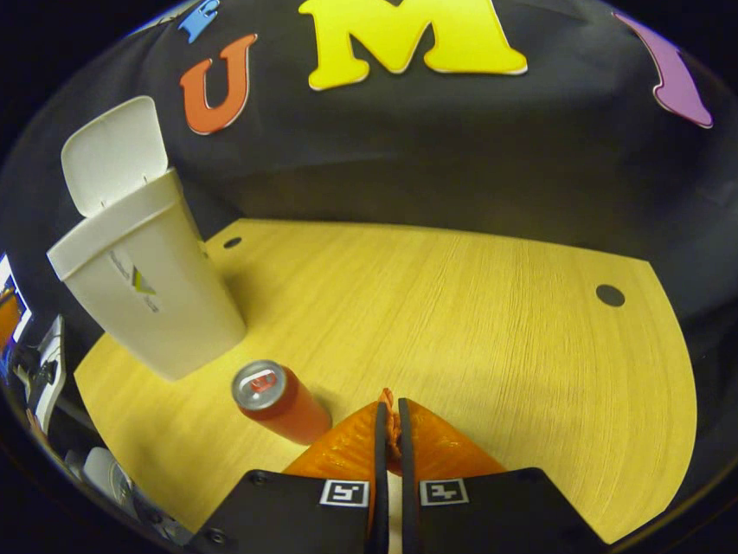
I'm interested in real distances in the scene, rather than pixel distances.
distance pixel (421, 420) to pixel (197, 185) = 861 mm
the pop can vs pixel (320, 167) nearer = the pop can
